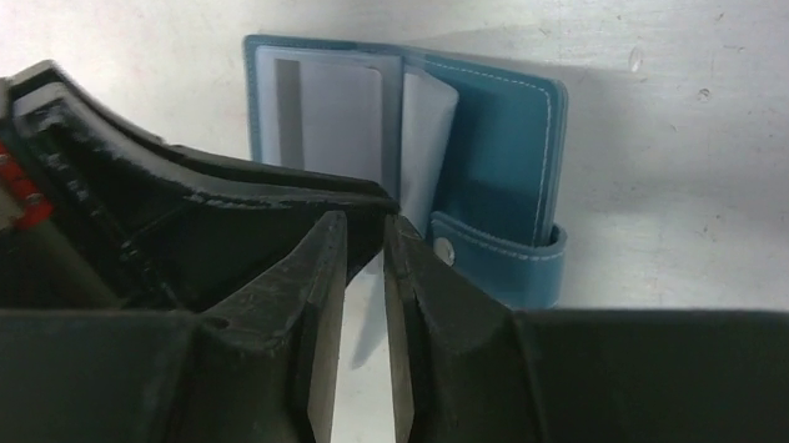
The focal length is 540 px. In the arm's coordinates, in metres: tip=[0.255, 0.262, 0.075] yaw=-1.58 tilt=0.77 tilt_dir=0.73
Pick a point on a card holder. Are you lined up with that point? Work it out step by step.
Card holder: at (431, 122)
Where the gripper would land, going straight down: (453, 165)
Offset right in the image ≈ -0.008 m
Offset up in the image ≈ 0.016 m
Image right, in the arm's axes = (cos(yaw), sin(yaw)) = (cos(-1.58), sin(-1.58)) = (-0.009, -1.000)
Image up, in the arm's axes = (-sin(yaw), cos(yaw)) = (1.000, -0.009)
Move = offset right × image right + offset up × image up = -0.008 × (-0.009, -1.000) + 0.016 × (1.000, -0.009) = (0.016, 0.008) m
New position = tip + move = (0.255, 0.262) + (0.016, 0.008) = (0.271, 0.270) m
Length of the move = √(0.016² + 0.008²) = 0.018 m
Lined up (within 0.02 m)? 0.018 < 0.02, so yes
